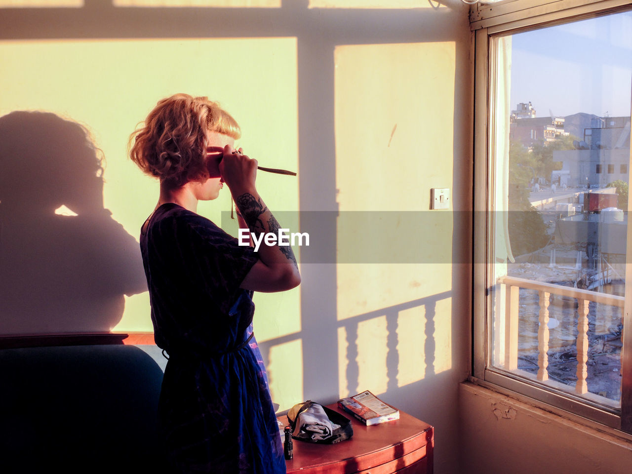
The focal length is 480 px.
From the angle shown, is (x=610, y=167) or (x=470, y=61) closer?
(x=610, y=167)

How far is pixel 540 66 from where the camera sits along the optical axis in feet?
6.82

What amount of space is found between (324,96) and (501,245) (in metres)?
1.11

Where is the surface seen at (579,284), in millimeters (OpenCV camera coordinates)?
(1103, 197, 2020)

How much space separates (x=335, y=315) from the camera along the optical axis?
1999mm

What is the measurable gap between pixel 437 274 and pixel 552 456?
35.0 inches

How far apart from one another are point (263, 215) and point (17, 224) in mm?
816

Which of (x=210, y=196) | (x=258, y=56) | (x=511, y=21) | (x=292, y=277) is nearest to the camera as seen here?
(x=292, y=277)

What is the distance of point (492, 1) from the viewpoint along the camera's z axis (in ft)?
7.11

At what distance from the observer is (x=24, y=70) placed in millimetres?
1421

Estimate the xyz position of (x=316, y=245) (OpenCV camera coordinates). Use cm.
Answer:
(0, 3, 193)

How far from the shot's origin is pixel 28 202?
4.74 ft

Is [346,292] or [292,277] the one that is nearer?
[292,277]

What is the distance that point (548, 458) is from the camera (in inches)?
79.8

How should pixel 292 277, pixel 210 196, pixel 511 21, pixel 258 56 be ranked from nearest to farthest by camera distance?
1. pixel 292 277
2. pixel 210 196
3. pixel 258 56
4. pixel 511 21

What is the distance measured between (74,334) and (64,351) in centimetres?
6

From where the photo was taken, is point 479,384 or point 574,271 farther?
point 479,384

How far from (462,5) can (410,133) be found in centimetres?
69

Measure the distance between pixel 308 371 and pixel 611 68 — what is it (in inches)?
65.2

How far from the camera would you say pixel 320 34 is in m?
1.87

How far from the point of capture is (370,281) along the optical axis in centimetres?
208

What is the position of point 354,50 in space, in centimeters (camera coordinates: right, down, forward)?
(16, -76, 196)

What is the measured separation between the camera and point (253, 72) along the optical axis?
175 centimetres
